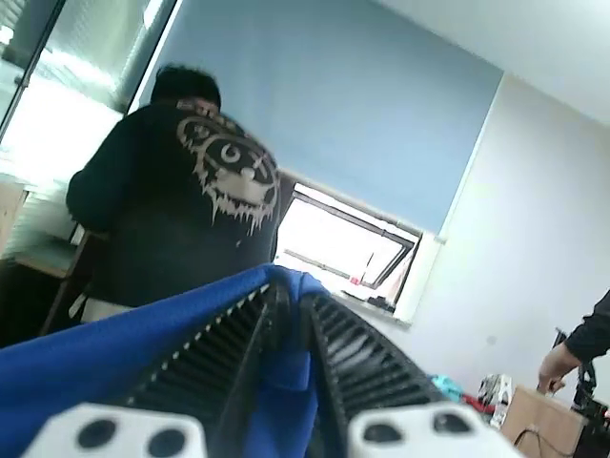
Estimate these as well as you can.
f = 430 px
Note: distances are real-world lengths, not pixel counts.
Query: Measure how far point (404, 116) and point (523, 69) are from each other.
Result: Somewhere around 81 cm.
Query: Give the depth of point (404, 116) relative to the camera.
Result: I'd estimate 254 cm.
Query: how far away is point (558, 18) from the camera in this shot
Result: It's about 219 cm away.
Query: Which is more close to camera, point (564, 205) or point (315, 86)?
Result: Point (315, 86) is the nearer one.
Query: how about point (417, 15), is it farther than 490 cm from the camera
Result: No
